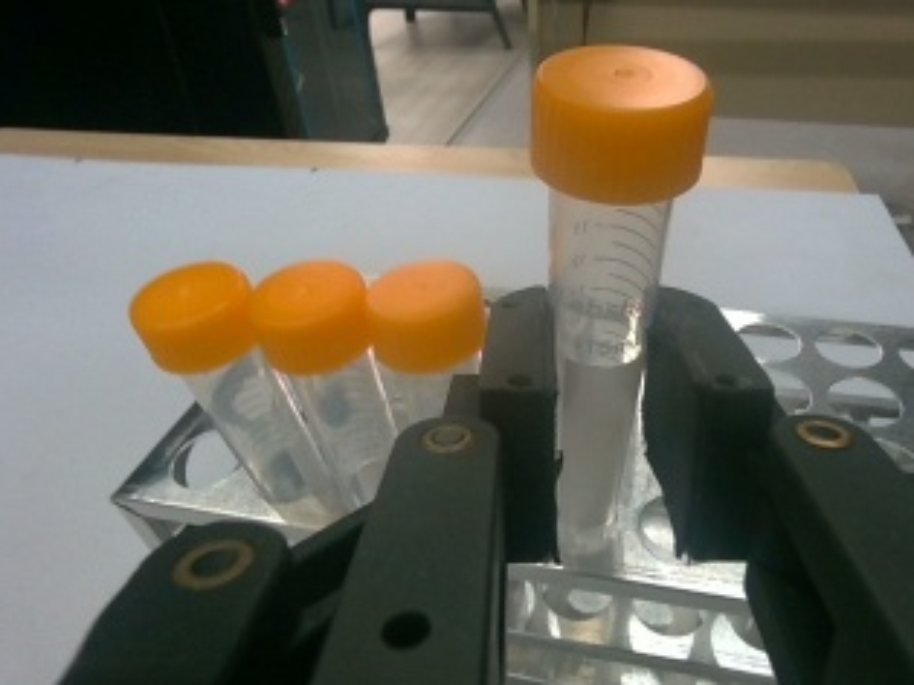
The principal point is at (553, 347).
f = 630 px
What are the coordinates, in centimetres, of the orange-capped tube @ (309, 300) in a camera-centered frame with axes x right, y down, z forward? Answer: -4.2, -0.8, 10.8
